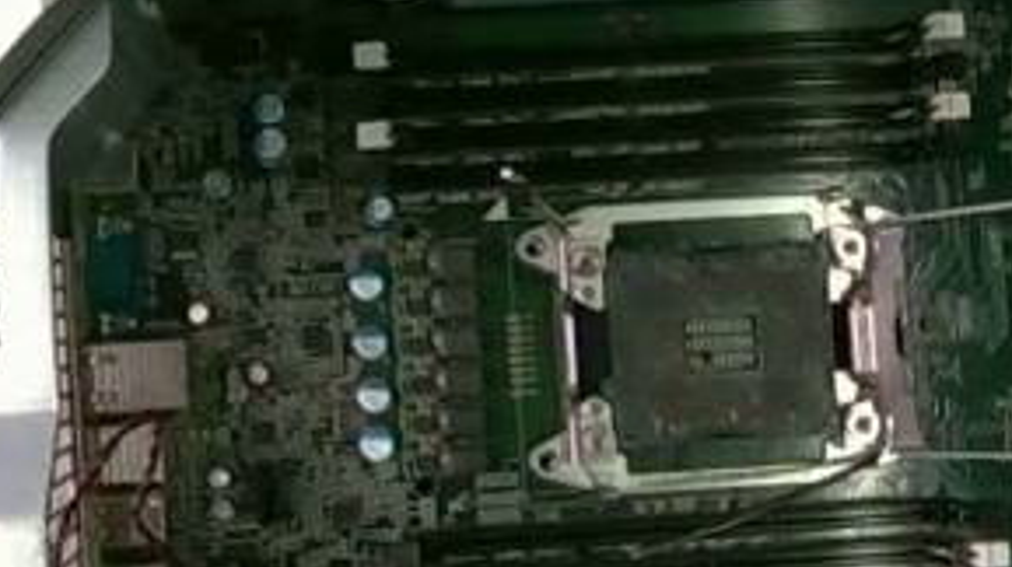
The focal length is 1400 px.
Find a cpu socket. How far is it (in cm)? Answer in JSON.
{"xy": [716, 344], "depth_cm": 36.3}
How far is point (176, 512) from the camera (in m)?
0.357
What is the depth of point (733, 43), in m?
0.365
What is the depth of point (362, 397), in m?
0.355
